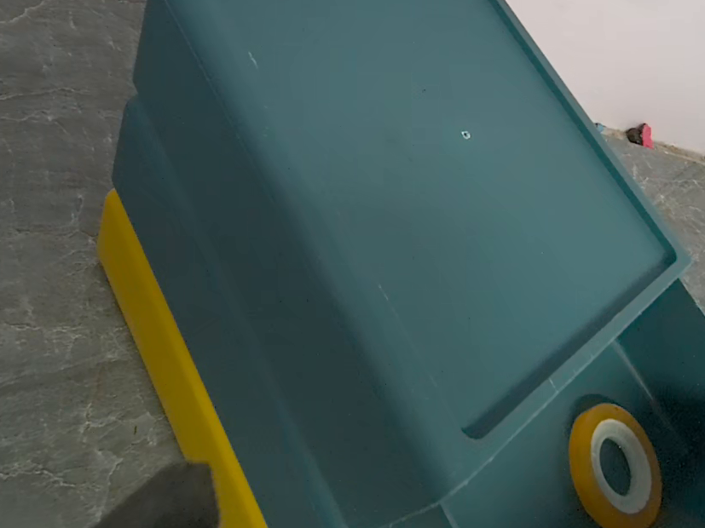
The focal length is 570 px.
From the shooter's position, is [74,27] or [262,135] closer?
[262,135]

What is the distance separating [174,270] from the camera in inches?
11.27

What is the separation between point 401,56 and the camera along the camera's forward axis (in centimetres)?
25.0

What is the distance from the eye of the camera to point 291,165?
20.0cm

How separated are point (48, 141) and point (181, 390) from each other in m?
0.199

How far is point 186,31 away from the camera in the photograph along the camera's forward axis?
212mm

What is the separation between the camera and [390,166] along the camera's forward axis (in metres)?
0.219

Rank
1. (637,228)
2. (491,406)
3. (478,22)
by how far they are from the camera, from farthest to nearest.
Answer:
(478,22)
(637,228)
(491,406)

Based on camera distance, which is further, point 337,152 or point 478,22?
point 478,22

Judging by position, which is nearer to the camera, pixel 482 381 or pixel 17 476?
pixel 482 381

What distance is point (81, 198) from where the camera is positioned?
414mm

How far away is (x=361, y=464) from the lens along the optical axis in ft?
0.695

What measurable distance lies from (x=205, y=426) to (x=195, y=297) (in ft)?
0.238

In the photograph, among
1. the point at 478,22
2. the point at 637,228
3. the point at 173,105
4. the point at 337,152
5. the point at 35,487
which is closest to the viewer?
the point at 337,152

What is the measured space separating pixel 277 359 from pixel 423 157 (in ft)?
0.302

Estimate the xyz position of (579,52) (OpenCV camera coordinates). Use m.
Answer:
(0.272, -0.238, 0.629)

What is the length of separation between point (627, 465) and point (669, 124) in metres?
0.635

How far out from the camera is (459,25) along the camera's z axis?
0.279 meters

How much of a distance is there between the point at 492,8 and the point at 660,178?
542 mm

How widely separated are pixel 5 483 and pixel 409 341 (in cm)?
24.7

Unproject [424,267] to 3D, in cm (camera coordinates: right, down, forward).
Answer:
(2.7, 0.1, 20.5)

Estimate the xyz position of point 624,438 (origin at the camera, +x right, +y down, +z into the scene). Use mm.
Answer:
(142, 85, 293)

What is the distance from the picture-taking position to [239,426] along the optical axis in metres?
0.288
